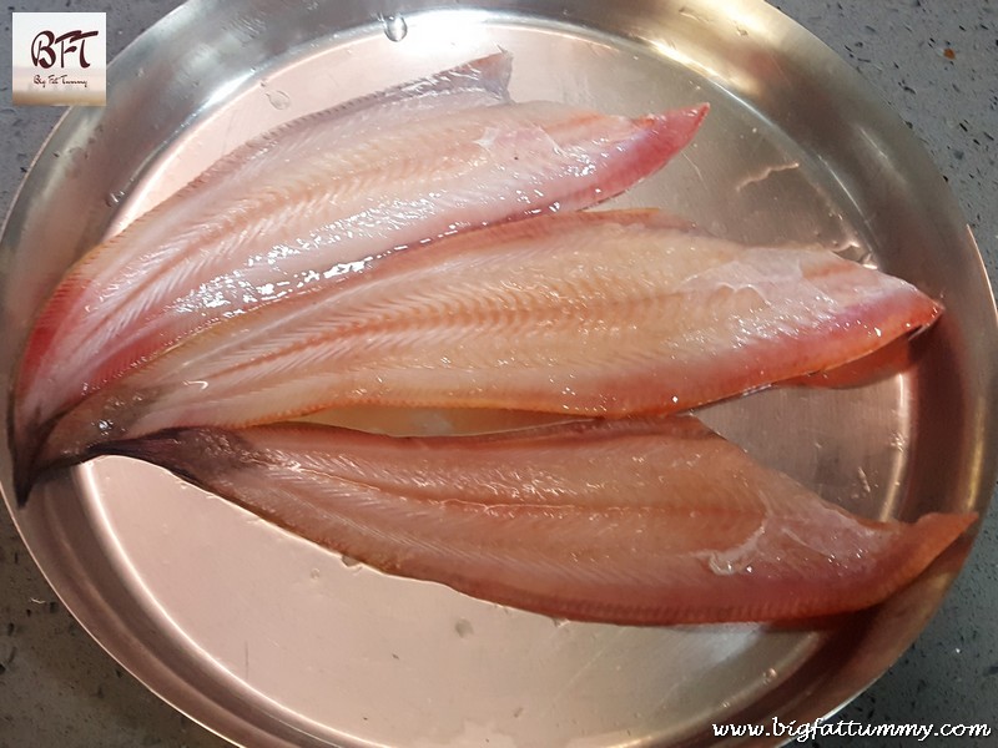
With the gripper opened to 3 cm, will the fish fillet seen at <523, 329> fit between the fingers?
no

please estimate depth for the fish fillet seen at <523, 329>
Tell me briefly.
About 25.2 cm from the camera.

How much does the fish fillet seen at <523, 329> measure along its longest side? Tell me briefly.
Maybe 22.0 cm.

